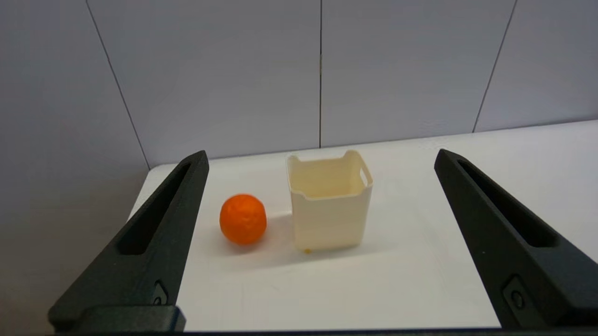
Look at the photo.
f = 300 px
Across, is the orange bigger than 3 centimeters? (Y/N) Answer: Y
Give the depth of the orange relative to the camera. Reply in plain English. Answer: I'd say 45.1 centimeters.
